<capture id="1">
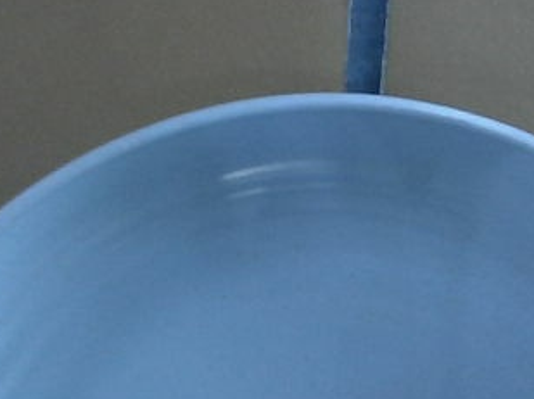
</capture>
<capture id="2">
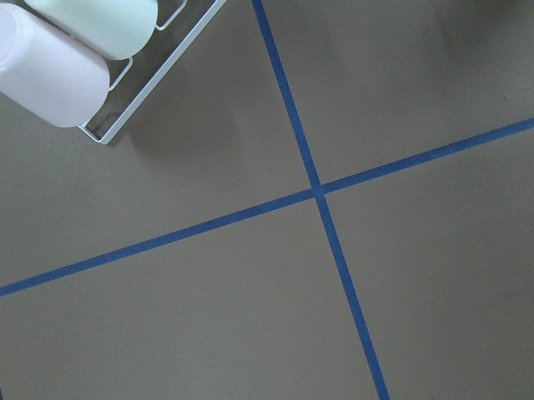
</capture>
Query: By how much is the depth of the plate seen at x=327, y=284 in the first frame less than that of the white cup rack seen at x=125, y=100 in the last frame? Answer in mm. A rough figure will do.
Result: 257
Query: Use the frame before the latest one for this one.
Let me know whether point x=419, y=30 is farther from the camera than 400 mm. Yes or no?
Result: No.
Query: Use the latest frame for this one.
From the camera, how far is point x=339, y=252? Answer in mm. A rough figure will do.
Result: 405
